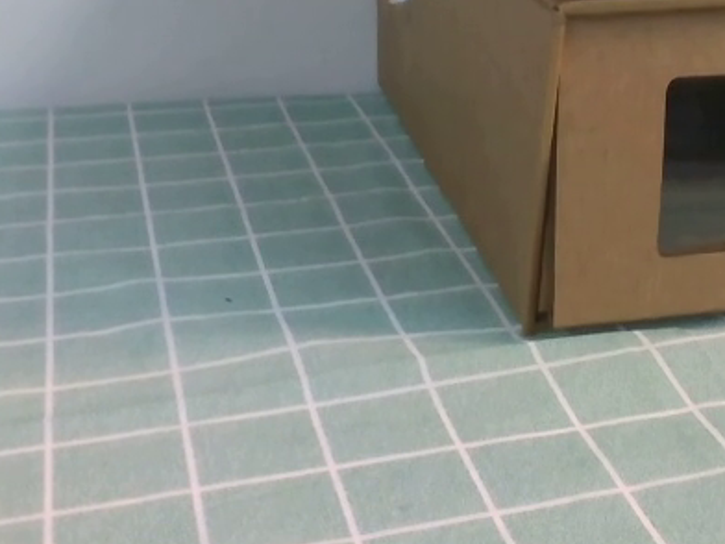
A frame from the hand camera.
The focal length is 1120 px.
**Question:** Checking: how far is the point at (479, 145) from my camera right now?
[A] 33.0cm
[B] 51.4cm
**Answer:** B

**Question:** Depth estimate for the point at (638, 393), please.
[A] 21.6cm
[B] 42.5cm
**Answer:** B

**Question:** Estimate the camera's range to the point at (509, 337).
[A] 93.9cm
[B] 66.0cm
[C] 133.5cm
[D] 46.4cm
**Answer:** D

**Question:** In this photo, does the point at (605, 502) lie less than 20cm from the point the shot was taken from?
[A] Yes
[B] No
**Answer:** B

**Question:** Say the depth of the point at (293, 515).
[A] 36.5cm
[B] 15.6cm
[C] 55.8cm
[D] 23.8cm
**Answer:** A

**Question:** Say how far the point at (638, 393) is from the point at (293, 515).
[A] 14.6cm
[B] 24.1cm
**Answer:** A

**Question:** Between the point at (285, 443) and the point at (128, 265), what's the distance?
[A] 8.0cm
[B] 2.1cm
[C] 15.6cm
[D] 4.1cm
**Answer:** C

